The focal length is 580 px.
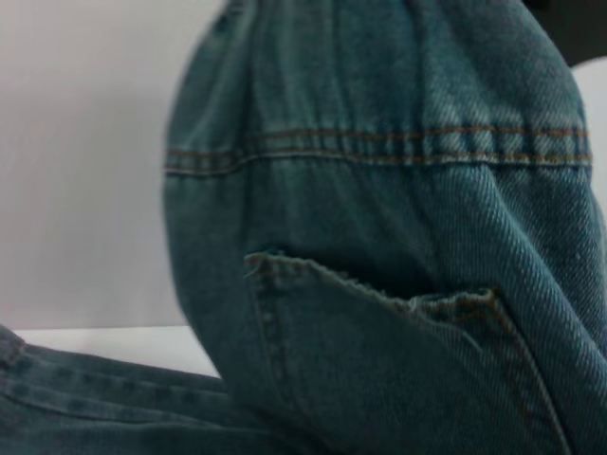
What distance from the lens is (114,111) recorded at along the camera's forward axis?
32.5 cm

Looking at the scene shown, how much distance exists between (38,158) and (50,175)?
0.012m

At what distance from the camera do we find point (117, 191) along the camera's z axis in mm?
348

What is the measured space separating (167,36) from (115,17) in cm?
3.0

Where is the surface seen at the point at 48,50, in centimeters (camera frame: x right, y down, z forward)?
(-12.5, -9.1, 29.4)

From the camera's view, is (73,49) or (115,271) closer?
(73,49)

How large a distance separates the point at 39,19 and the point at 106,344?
187mm

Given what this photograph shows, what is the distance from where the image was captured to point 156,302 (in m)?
0.401

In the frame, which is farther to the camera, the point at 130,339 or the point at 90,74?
the point at 130,339

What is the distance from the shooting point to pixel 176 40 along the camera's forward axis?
1.070 feet

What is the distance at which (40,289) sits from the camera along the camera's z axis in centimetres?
35.0

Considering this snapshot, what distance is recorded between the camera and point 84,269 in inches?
14.17

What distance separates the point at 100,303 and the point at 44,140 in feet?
0.380

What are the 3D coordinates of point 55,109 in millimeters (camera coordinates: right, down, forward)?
(-128, -64, 308)

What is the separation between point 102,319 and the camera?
38.4cm

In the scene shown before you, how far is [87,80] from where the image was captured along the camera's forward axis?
12.21 inches
